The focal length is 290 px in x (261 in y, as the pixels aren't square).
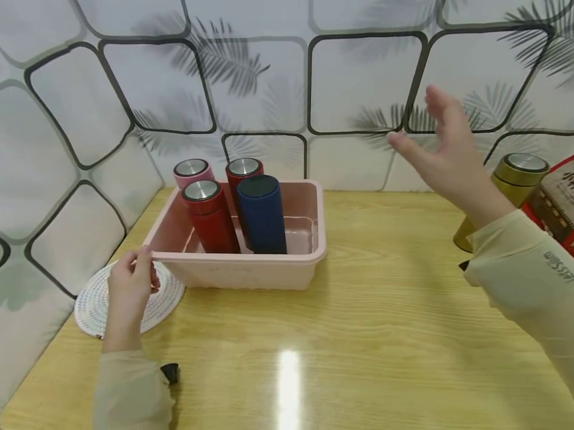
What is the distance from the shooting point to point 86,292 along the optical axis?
0.535 m

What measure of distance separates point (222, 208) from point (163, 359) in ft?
0.928

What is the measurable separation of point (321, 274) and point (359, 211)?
220mm

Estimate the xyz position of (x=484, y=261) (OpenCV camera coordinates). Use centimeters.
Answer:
(19.7, 5.1, 29.0)

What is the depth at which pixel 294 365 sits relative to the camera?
0.432 m

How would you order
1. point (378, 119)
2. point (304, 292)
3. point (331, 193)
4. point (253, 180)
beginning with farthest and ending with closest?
1. point (331, 193)
2. point (378, 119)
3. point (304, 292)
4. point (253, 180)

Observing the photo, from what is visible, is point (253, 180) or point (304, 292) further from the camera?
point (304, 292)

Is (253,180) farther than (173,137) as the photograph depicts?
No

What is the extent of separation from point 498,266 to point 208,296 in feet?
1.457

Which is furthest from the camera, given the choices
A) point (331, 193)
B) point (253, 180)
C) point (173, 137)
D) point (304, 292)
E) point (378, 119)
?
point (331, 193)

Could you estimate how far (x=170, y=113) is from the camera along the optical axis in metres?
0.598

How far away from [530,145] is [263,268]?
0.619 meters

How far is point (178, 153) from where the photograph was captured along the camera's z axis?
0.692 metres

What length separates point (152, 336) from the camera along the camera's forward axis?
1.576 ft

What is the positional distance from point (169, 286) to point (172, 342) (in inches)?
4.45

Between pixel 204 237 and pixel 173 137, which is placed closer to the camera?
pixel 204 237

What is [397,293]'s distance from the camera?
52.7cm

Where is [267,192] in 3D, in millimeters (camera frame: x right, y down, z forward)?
(-29, -38, 426)

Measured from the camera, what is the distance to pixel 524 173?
44.8 cm

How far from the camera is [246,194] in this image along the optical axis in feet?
1.392

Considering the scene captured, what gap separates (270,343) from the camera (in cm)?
46.3

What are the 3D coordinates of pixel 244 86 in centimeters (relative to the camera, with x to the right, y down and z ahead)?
(-8.1, -27.1, 54.4)

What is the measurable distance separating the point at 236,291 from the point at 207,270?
98 mm
